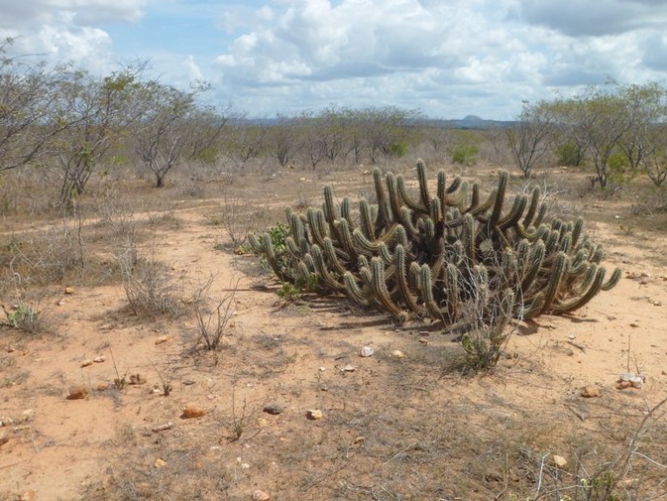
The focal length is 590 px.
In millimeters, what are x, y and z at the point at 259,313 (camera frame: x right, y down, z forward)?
(-695, 586, 5559)

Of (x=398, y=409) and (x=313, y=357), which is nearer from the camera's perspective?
(x=398, y=409)

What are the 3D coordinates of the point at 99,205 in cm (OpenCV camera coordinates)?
(-328, -62, 844)

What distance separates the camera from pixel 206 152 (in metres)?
22.3

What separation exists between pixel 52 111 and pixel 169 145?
27.2 ft

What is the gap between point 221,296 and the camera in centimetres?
611

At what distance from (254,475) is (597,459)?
174cm

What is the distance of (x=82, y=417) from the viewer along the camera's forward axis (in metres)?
3.59

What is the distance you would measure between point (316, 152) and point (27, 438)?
24007 mm

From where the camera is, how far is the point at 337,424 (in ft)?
11.3

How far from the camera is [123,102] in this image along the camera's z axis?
12614mm

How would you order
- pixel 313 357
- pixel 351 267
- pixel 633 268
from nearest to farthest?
pixel 313 357, pixel 351 267, pixel 633 268

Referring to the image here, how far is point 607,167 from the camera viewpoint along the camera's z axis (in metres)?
18.1

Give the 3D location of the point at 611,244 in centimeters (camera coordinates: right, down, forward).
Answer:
(429, -9, 897)

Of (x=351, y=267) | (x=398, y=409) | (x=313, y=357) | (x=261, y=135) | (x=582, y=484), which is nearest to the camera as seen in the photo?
(x=582, y=484)

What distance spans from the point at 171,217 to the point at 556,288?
311 inches

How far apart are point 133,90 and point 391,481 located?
39.1 feet

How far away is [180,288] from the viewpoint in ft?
20.3

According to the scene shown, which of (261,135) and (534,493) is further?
(261,135)

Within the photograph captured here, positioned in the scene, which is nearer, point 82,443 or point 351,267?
point 82,443

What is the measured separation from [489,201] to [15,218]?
367 inches

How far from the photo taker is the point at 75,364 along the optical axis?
14.3 feet

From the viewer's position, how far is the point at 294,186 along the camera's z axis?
1779 centimetres
